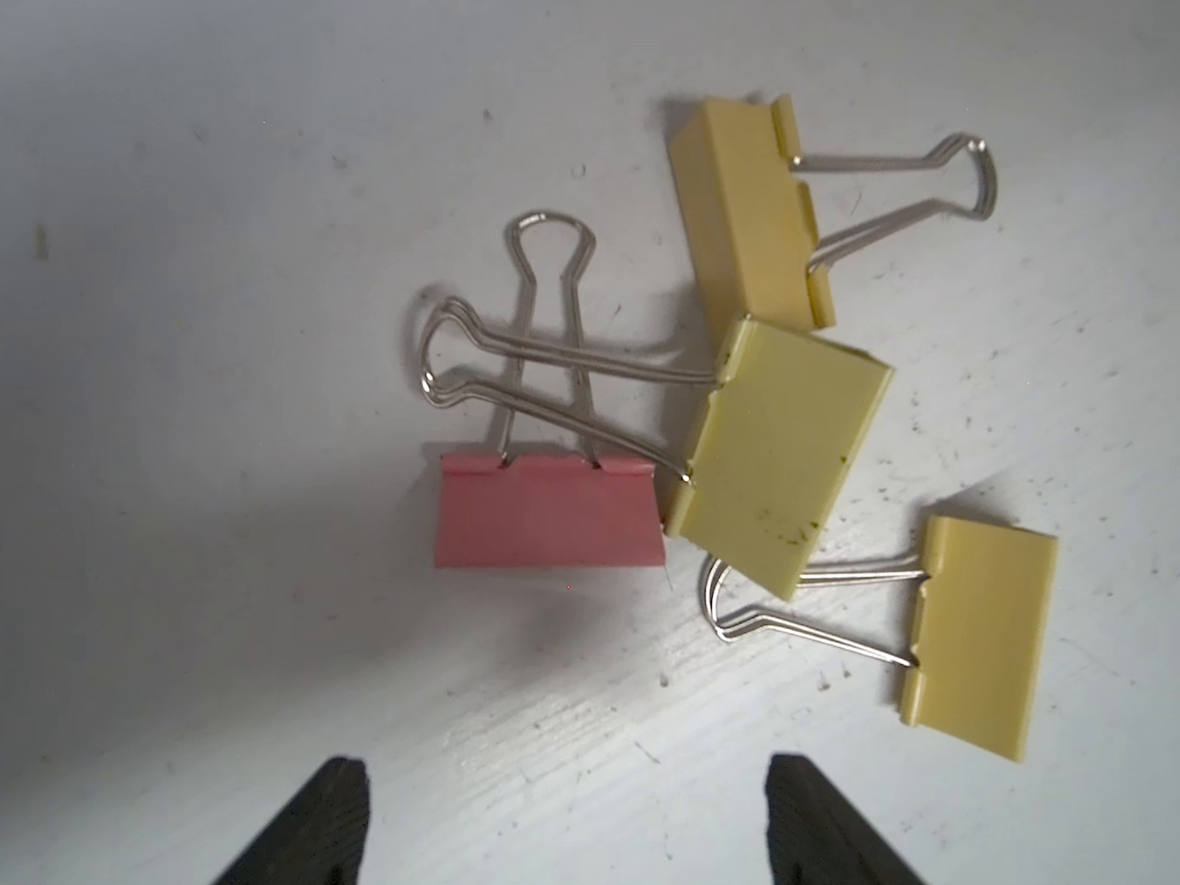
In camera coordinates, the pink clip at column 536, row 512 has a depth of 0.131m.
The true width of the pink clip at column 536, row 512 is 0.025m.
